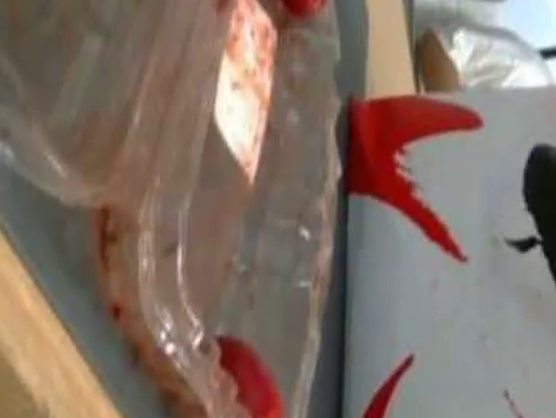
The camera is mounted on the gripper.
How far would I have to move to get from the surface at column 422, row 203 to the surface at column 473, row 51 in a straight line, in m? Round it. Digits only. 1.80
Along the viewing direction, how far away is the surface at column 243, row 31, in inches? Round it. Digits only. 9
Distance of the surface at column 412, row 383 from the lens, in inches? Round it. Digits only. 13
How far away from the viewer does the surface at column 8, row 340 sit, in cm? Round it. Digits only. 13
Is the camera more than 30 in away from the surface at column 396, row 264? no
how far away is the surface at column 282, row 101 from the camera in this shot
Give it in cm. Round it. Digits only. 25
